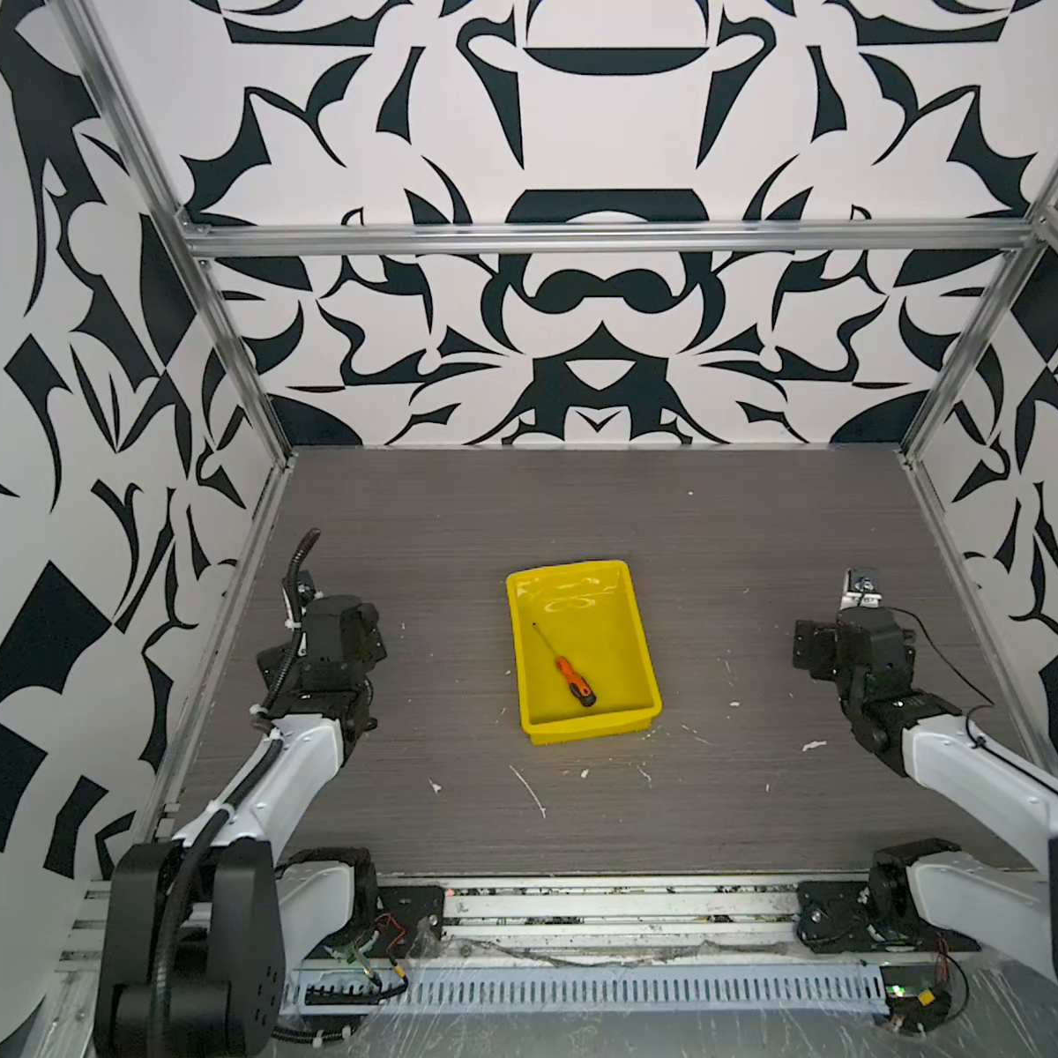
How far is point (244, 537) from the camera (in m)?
1.181
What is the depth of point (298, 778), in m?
0.547
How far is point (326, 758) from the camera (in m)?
0.595
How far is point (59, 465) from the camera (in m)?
0.747
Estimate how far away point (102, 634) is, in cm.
82.3
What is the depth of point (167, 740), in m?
0.943
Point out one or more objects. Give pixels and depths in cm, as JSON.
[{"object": "orange black screwdriver", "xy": [577, 689], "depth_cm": 91.3}, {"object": "yellow plastic bin", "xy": [586, 667], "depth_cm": 94.6}]
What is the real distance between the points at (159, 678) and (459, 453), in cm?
60.2
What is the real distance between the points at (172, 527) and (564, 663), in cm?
59.5
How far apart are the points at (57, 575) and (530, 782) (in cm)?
60.1
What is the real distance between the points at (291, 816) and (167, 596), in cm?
57.8
